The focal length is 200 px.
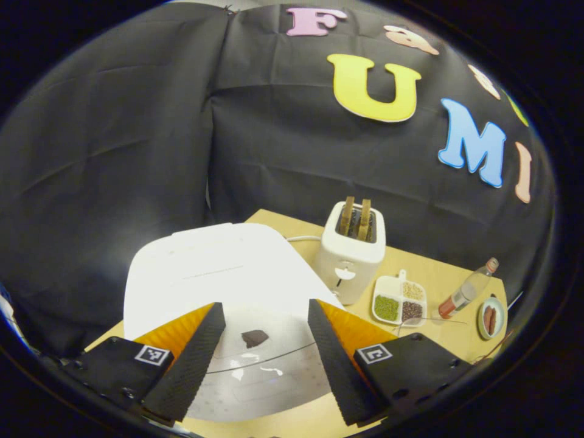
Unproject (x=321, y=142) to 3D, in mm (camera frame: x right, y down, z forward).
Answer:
(93, -254, 529)

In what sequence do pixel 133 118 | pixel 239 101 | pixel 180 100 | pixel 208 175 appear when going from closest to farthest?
1. pixel 133 118
2. pixel 180 100
3. pixel 239 101
4. pixel 208 175

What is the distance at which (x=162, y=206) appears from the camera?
0.544 meters

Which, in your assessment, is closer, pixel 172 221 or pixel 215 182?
pixel 172 221

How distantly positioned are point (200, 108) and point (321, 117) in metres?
0.417

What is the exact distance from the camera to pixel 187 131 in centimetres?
52.1

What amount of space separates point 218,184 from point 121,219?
0.431 metres

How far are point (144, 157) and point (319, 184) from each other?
555mm

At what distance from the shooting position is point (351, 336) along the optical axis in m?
0.089

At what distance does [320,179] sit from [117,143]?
0.629 m

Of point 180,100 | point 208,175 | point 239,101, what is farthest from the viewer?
point 208,175

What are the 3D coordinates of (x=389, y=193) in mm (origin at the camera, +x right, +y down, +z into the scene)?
(296, -87, 528)

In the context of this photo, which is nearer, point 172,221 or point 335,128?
point 335,128

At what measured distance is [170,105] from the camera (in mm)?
423

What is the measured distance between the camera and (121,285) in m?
0.449

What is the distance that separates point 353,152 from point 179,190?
0.578 m

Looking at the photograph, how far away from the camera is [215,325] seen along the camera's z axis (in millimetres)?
118

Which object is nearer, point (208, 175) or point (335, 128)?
point (335, 128)

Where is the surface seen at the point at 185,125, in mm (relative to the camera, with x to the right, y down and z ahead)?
(-340, -365, 507)

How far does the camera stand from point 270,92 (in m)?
0.487

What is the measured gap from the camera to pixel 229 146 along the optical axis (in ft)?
2.113

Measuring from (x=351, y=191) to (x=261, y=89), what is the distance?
473mm

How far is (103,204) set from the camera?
35.5 cm
